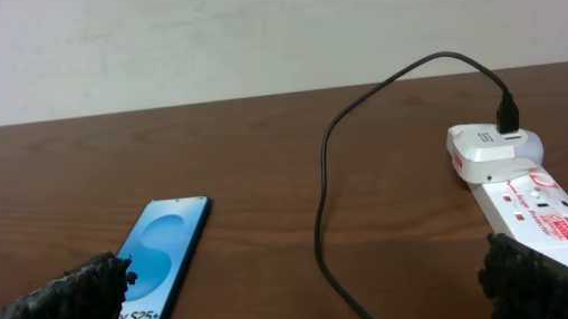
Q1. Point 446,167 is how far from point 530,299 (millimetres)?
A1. 327 millimetres

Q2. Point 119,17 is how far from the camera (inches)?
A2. 22.4 inches

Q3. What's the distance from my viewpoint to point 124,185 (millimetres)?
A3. 461 millimetres

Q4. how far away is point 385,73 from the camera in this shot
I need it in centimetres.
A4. 57.2 centimetres

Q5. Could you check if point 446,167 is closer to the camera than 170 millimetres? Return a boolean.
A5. False

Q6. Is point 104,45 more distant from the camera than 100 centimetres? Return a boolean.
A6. False

